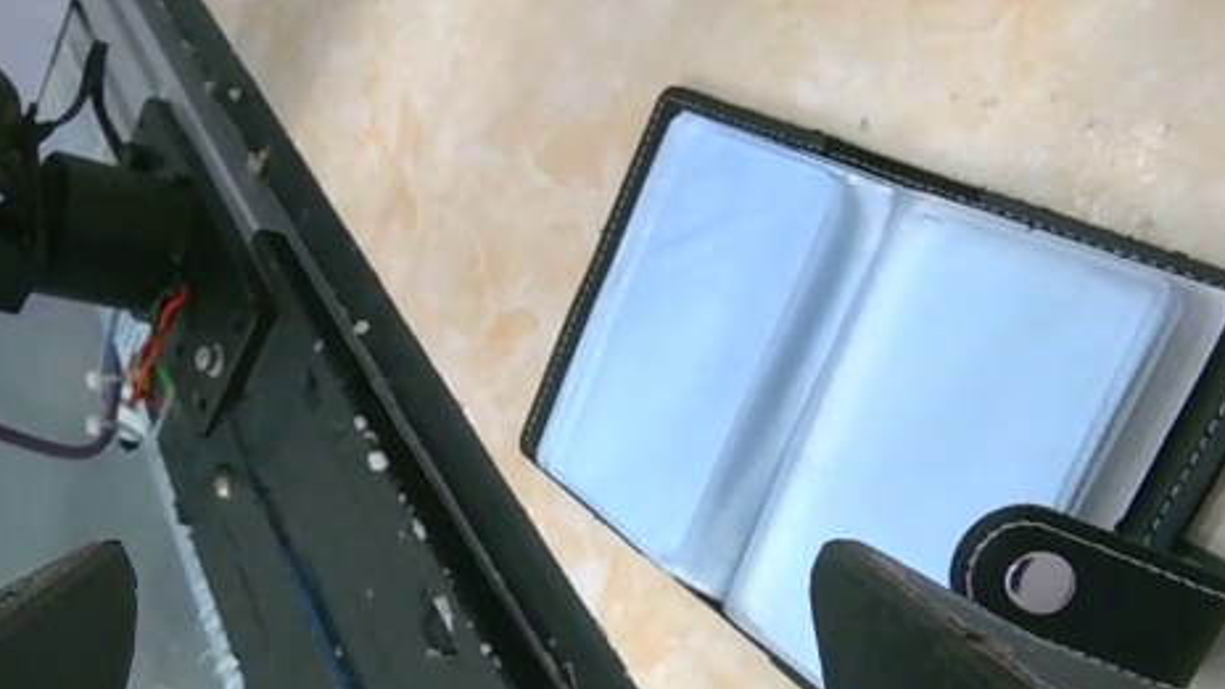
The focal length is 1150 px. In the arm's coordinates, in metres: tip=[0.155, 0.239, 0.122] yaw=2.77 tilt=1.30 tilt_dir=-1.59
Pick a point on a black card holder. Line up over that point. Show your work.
Black card holder: pixel (1157, 590)
Where the gripper would land: (931, 613)
Error right in the picture ≈ 0.050 m
Error up in the picture ≈ -0.002 m
Picture right, in the arm's axes = (cos(yaw), sin(yaw)) = (cos(2.77), sin(2.77)) = (-0.932, 0.363)
Picture up, in the arm's axes = (-sin(yaw), cos(yaw)) = (-0.363, -0.932)
Move = error right × picture right + error up × picture up = 0.050 × (-0.932, 0.363) + (-0.002) × (-0.363, -0.932) = (-0.046, 0.020) m
Target = tip + move = (0.155, 0.239) + (-0.046, 0.020) = (0.109, 0.259) m
Distance to move = √((-0.046)² + 0.020²) = 0.050 m
Lined up already (within 0.02 m)? 0.050 ≥ 0.02, so no
